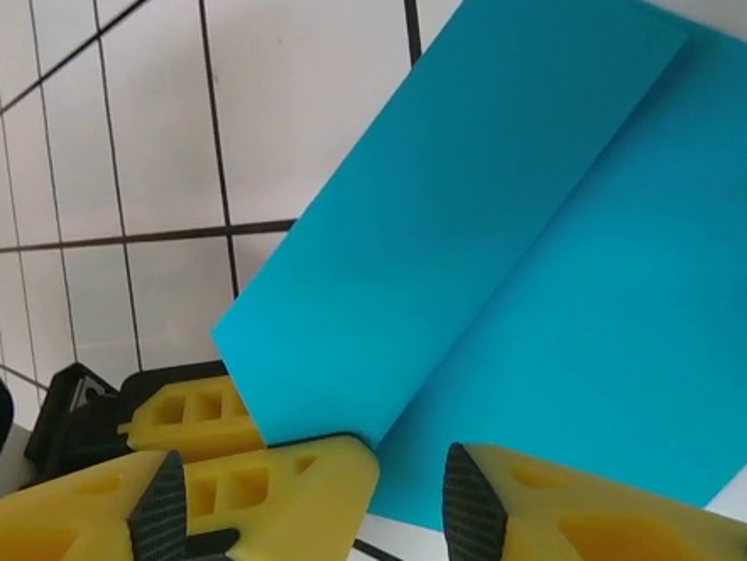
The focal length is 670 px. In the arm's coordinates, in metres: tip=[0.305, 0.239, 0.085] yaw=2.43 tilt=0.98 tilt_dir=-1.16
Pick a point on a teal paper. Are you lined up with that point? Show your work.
Teal paper: pixel (546, 58)
Going straight down, the gripper lands at: (598, 378)
Error right in the image: about -0.005 m
Error up in the image: about 0.064 m
Image right, in the arm's axes = (cos(yaw), sin(yaw)) = (cos(2.43), sin(2.43)) = (-0.757, 0.653)
Image up, in the arm's axes = (-sin(yaw), cos(yaw)) = (-0.653, -0.757)
Move = error right * image right + error up * image up = -0.005 * (-0.757, 0.653) + 0.064 * (-0.653, -0.757) = (-0.038, -0.052) m
Target = tip + move = (0.305, 0.239) + (-0.038, -0.052) = (0.267, 0.187) m
Distance to move = sqrt((-0.038)^2 + (-0.052)^2) = 0.064 m
Lined up (within 0.02 m)? 0.064 >= 0.02, so no
